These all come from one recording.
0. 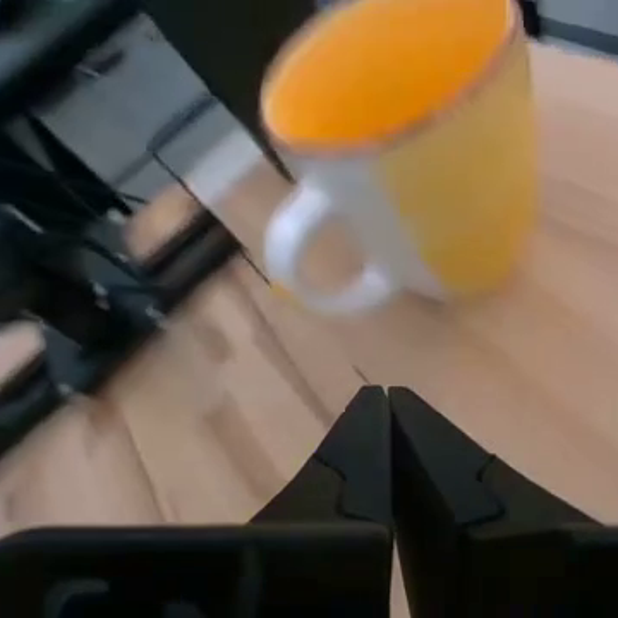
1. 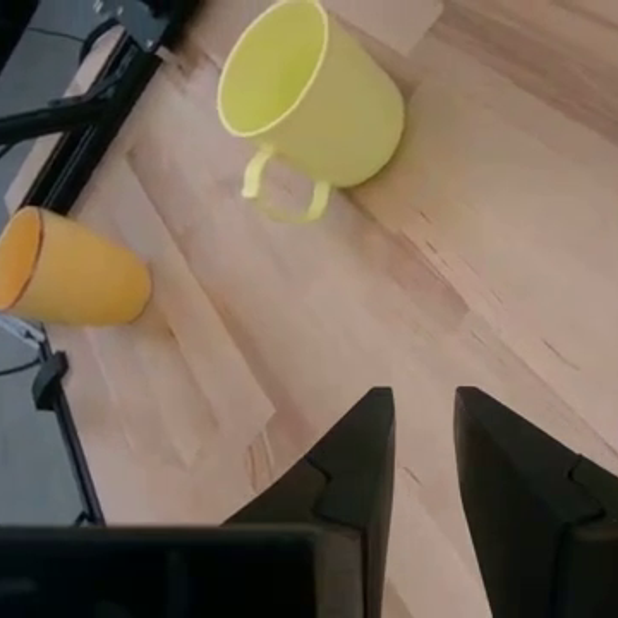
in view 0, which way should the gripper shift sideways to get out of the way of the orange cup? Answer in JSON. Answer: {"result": "left"}
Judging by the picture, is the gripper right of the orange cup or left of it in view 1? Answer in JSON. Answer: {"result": "right"}
